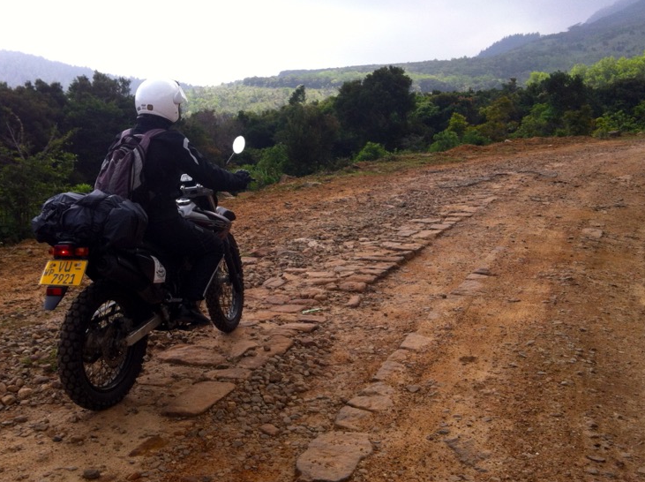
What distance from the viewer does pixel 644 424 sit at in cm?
312

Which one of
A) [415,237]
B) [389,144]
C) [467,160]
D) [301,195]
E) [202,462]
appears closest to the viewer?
[202,462]

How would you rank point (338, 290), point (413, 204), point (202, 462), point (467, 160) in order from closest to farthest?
point (202, 462) → point (338, 290) → point (413, 204) → point (467, 160)

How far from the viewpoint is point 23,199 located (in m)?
9.44

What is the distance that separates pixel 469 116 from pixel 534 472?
33.1 metres

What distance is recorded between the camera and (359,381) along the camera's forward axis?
12.1 ft

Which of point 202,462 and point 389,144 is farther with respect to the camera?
point 389,144

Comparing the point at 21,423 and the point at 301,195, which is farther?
the point at 301,195

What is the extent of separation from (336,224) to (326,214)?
33.6 inches

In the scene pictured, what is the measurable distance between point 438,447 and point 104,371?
1842 mm

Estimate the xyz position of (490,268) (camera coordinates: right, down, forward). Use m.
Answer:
(1.62, 0.27, 5.85)

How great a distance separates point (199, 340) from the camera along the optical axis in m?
4.39

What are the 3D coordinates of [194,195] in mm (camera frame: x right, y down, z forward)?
(-891, -317, 4065)

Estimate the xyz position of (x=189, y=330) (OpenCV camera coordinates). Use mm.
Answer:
(-950, 636, 4199)

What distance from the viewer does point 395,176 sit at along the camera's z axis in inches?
485

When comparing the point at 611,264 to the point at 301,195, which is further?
the point at 301,195

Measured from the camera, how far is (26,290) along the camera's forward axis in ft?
19.1

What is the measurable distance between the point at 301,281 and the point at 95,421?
9.22 ft

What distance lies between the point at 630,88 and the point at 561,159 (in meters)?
22.2

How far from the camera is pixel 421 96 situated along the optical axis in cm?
3569

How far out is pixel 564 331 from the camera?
429cm

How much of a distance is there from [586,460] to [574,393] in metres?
0.68

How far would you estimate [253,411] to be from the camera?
3.34 metres
